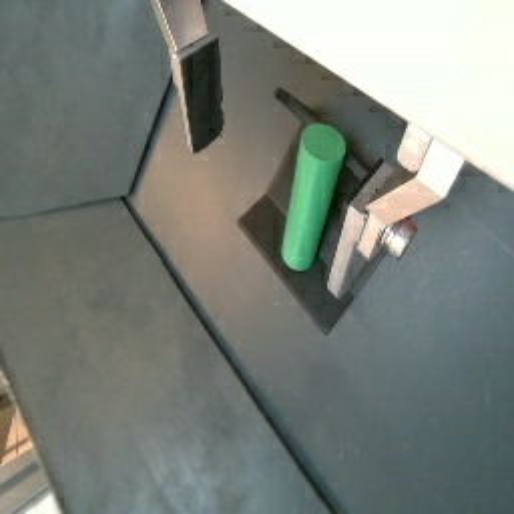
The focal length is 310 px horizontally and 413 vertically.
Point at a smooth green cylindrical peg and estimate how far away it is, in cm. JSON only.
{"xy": [322, 151], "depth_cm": 21.9}
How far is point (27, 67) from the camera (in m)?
0.358
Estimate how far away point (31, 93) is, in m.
0.370
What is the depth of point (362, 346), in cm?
30.0
